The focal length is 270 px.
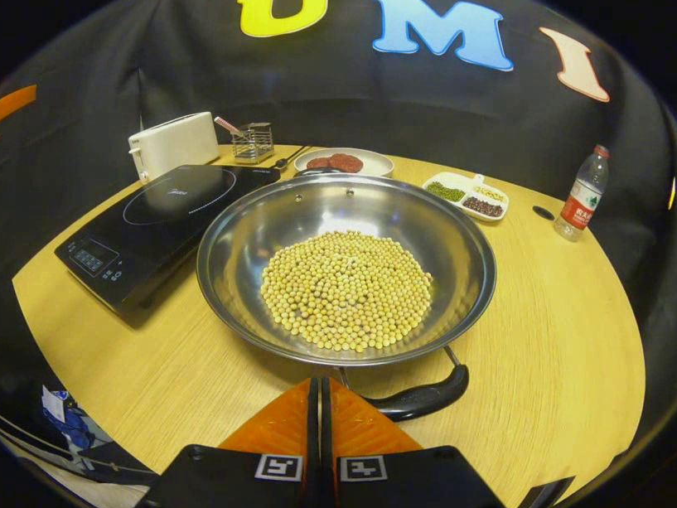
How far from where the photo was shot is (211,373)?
19.3 centimetres

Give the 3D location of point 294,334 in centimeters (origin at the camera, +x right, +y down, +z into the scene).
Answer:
(-3.9, 8.1, 22.5)

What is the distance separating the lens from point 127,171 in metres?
0.855

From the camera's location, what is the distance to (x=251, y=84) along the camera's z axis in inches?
25.34

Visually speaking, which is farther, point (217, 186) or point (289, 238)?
point (217, 186)

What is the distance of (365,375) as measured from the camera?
0.201 m

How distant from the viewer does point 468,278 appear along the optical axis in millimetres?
229

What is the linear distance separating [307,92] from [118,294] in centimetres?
73.5

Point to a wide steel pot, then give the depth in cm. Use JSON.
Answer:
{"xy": [345, 208], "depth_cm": 33.9}

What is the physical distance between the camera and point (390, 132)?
0.655m

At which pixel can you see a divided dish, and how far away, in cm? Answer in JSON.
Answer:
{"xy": [466, 196], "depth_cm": 46.4}

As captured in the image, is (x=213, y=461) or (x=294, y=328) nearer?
(x=213, y=461)

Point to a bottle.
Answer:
[581, 203]

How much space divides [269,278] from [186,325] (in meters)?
0.106

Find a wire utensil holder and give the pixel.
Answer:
(252, 142)

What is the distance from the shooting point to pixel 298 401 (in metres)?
0.111

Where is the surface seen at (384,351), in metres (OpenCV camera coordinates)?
(0.040, 0.094, 0.211)

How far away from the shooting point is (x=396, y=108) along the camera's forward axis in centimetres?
60.3

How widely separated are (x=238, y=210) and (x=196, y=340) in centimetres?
16.2

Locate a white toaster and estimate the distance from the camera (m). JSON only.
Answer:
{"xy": [173, 142], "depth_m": 0.472}

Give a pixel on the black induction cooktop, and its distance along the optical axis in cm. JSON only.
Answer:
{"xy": [155, 216], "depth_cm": 30.4}

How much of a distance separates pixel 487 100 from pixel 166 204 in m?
0.750

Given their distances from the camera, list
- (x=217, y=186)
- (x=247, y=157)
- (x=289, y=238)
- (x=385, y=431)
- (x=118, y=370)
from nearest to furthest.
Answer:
(x=385, y=431) < (x=118, y=370) < (x=289, y=238) < (x=217, y=186) < (x=247, y=157)
